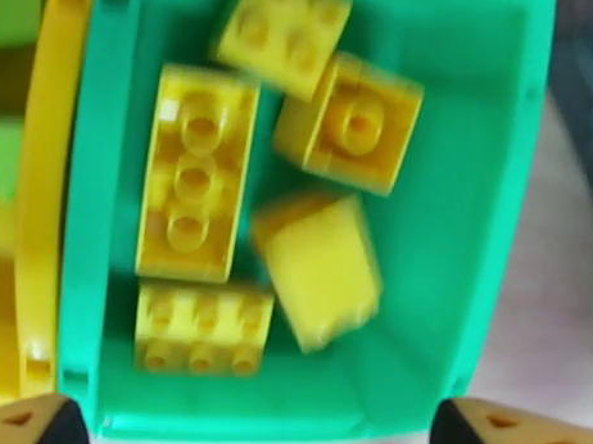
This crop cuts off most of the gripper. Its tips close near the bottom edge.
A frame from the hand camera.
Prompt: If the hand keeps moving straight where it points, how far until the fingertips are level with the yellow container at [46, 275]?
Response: Approximately 33 millimetres.

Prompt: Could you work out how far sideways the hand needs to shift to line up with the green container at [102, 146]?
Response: Left: 34 millimetres.

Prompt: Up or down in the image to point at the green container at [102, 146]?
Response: Up.

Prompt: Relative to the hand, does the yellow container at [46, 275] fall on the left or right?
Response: Left.

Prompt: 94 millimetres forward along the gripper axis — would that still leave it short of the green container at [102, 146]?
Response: No.

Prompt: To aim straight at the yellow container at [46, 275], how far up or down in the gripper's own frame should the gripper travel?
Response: Up: 9 millimetres.

